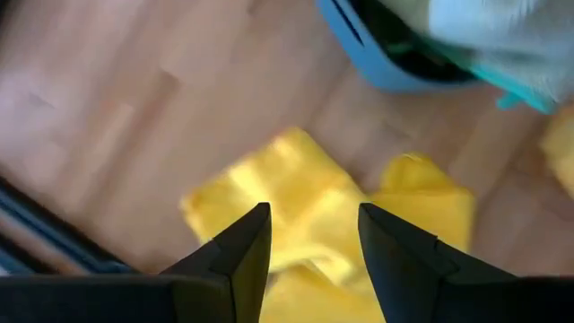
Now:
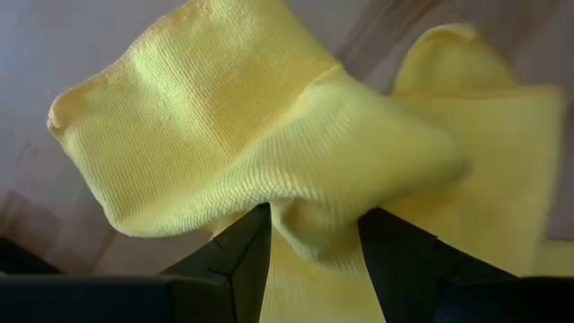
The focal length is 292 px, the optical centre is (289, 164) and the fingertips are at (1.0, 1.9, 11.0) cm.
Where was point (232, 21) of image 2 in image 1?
[290, 157]
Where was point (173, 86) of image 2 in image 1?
[257, 192]
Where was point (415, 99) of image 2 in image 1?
[393, 196]
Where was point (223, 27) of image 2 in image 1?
[285, 159]
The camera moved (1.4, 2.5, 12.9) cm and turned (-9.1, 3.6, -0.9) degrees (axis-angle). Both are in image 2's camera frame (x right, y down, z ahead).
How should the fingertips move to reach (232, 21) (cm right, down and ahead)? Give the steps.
In image 1: (290, 157)
Lens distortion: small
Without the rotation = (290, 157) rotated by (9.1, -3.6, 0.9) degrees = (272, 110)
Shift in y = 110 − 21 = 89 px
Pixels from centre = 110 − 164 = -54 px
Depth = (focal length × move down − pixels from centre × move ahead) / shift = (292 × 2.5 − (-54) × 12.9) / 89 = (730 − (-696.6)) / 89 = 1426.6 / 89 = 16.0 cm
Right of the camera = (x − centre x) × depth / focal length = (232 − 289) × 16.0 / 292 = -3.1 cm
Down from the camera = (y − centre y) × depth / focal length = (21 − 164) × 16.0 / 292 = -7.8 cm
Offset = (right, down, depth) − fingertips = (-3.1, -7.8, 16.0) − (1.0, 1.9, 11.0) = (-4.1, -9.7, 5.0) cm
Would closing now pinch that exact spot? no
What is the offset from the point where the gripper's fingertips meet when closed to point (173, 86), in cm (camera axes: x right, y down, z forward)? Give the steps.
In image 1: (257, 192)
Lens distortion: small
Without the rotation = (257, 192) rotated by (9.1, -3.6, 0.9) degrees = (238, 145)
Shift in x = 238 − 173 = 65 px
Pixels from centre = 238 − 289 = -51 px
Depth = (focal length × move right − pixels from centre × move ahead) / shift = (292 × 1.4 − (-51) × 12.9) / 65 = (408.8 − (-657.9)) / 65 = 1066.7 / 65 = 16.4 cm
Right of the camera = (x − centre x) × depth / focal length = (173 − 289) × 16.4 / 292 = -6.5 cm
Down from the camera = (y − centre y) × depth / focal length = (86 − 164) × 16.4 / 292 = -4.4 cm
Offset = (right, down, depth) − fingertips = (-6.5, -4.4, 16.4) − (1.0, 1.9, 11.0) = (-7.5, -6.3, 5.4) cm
Would closing now pinch that exact spot? no
